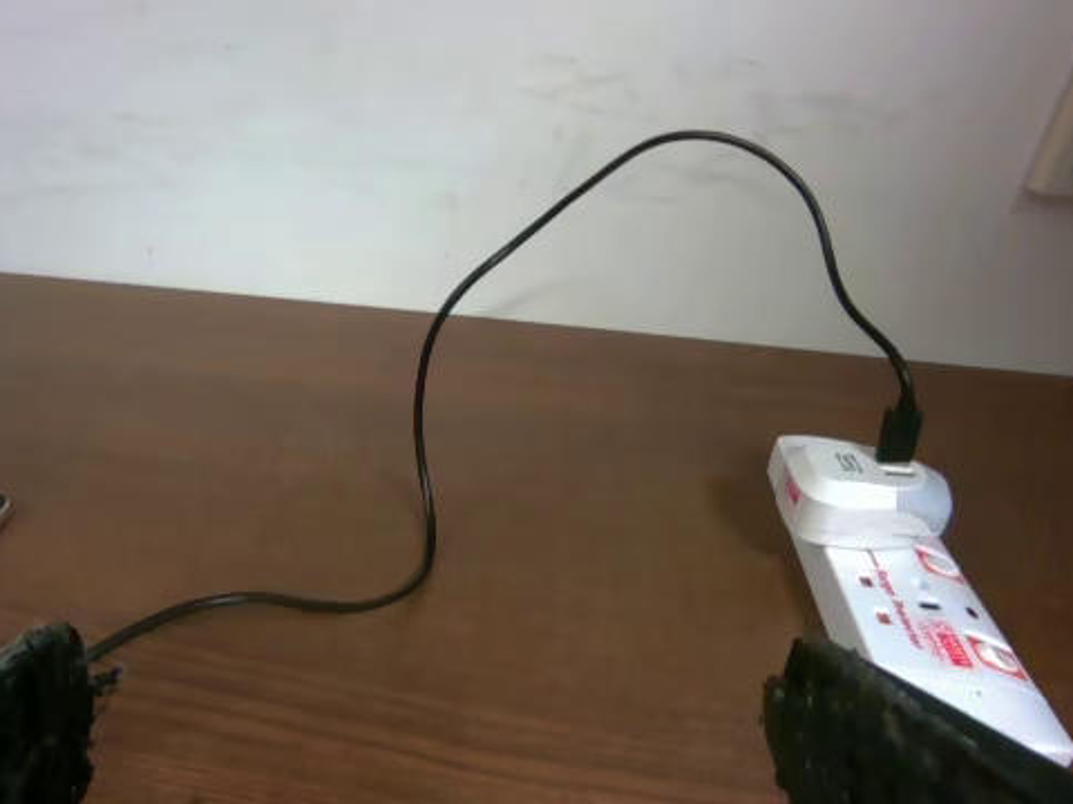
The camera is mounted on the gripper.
distance from camera to the white adapter seen at (899, 604): 309 mm
distance camera to the white plug seen at (859, 503): 330 mm
true width of the white plug seen at (859, 503): 50 mm
